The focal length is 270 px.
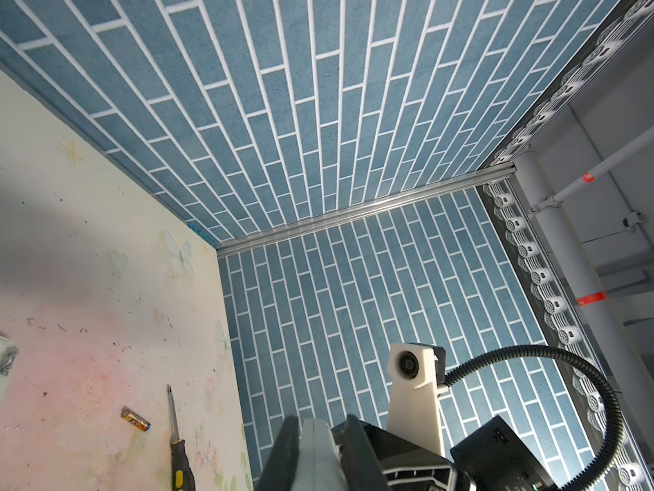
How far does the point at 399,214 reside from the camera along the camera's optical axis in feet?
2.880

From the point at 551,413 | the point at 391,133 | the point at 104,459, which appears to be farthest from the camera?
the point at 551,413

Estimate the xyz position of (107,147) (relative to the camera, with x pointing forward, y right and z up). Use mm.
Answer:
(446, -355, 146)

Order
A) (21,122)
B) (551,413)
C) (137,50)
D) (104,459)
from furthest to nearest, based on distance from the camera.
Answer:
(551,413)
(137,50)
(21,122)
(104,459)

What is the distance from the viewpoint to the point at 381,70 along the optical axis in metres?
0.464

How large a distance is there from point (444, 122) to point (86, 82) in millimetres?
621

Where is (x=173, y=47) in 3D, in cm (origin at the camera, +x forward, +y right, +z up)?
(35.1, -18.9, 22.5)

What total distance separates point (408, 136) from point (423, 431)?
562mm

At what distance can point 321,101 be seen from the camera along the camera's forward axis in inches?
19.08

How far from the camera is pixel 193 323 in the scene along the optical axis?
21.44 inches

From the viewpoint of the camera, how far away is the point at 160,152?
483 mm

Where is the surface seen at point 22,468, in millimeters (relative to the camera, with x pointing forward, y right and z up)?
(198, -245, -166)

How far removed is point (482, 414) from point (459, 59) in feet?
2.463

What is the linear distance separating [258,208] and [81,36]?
442mm

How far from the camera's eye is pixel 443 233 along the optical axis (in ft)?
2.795

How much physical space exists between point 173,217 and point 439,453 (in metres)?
0.596

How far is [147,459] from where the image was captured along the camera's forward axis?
0.324m

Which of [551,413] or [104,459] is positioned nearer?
[104,459]

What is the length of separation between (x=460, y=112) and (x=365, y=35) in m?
0.304

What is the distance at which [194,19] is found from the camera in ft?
1.096

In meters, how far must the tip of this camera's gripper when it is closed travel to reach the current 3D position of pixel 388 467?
0.109

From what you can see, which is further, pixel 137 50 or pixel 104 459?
pixel 137 50

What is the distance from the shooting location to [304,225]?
864 millimetres

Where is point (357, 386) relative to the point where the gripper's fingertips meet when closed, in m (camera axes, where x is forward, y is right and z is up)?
(0.637, 0.086, -0.303)

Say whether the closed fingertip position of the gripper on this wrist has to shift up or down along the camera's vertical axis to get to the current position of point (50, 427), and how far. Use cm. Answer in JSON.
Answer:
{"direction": "down", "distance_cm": 9.4}

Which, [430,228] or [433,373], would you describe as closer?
[433,373]

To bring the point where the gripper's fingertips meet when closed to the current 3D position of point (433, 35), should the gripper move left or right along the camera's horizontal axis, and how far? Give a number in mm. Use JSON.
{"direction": "right", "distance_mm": 160}
